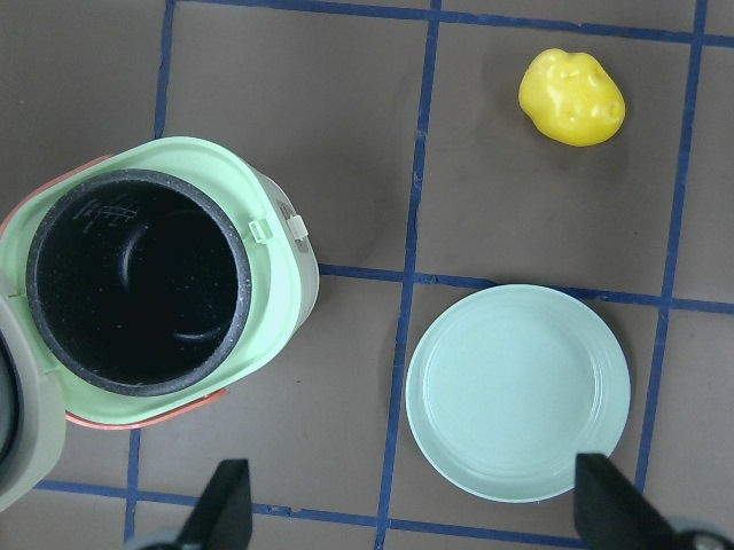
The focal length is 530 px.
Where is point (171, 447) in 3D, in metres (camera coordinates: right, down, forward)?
(-0.198, 0.173, 0.519)

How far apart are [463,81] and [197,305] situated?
0.31 metres

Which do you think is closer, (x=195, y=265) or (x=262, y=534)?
(x=195, y=265)

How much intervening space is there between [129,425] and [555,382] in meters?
0.36

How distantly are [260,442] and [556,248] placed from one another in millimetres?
340

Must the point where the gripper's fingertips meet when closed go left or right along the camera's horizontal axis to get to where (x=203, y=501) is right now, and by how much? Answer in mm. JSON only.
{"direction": "left", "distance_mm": 50}

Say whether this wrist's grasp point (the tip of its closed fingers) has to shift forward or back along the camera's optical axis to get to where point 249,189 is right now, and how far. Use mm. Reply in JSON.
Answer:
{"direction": "forward", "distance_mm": 184}

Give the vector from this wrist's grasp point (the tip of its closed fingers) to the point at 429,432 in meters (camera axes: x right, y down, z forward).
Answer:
(0.042, 0.092, 0.339)

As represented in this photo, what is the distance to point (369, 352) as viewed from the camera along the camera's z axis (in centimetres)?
50.9

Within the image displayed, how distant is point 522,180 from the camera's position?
0.49m

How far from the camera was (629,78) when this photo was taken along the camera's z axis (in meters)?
0.48

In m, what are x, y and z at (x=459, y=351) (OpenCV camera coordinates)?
(0.080, 0.074, 0.494)

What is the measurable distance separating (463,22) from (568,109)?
0.428ft

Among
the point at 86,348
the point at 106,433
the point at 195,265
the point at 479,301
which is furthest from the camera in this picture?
the point at 106,433

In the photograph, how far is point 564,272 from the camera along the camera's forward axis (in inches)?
19.61

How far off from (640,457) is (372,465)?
0.26 metres

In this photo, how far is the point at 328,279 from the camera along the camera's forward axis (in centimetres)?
50.5

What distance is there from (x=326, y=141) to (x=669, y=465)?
1.477 ft

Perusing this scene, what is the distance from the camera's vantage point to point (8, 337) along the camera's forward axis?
0.32m

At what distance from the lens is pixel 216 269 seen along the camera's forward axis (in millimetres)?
437

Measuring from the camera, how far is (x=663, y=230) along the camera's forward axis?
0.49 meters

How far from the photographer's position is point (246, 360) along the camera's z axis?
352 mm

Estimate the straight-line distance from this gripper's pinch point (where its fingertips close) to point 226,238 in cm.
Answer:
21.2

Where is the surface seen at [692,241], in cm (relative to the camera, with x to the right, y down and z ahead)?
(29.6, -2.8, 49.2)

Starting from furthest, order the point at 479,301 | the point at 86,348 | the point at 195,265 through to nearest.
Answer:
1. the point at 479,301
2. the point at 195,265
3. the point at 86,348

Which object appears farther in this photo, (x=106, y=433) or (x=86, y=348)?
(x=106, y=433)
